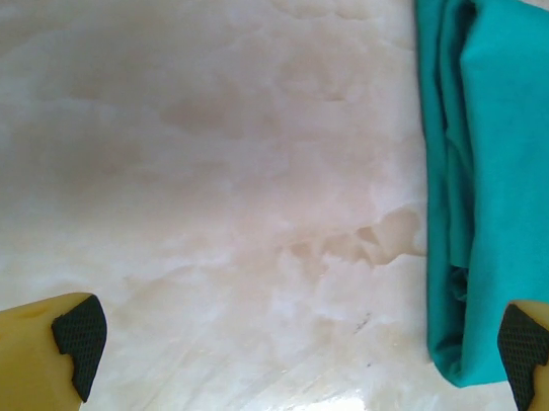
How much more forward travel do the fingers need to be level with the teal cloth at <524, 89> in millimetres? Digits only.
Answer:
142
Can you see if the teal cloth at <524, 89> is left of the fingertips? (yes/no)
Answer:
no
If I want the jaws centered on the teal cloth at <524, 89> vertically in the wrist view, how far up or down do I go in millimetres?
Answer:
up by 18
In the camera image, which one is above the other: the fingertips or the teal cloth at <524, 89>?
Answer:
the teal cloth at <524, 89>
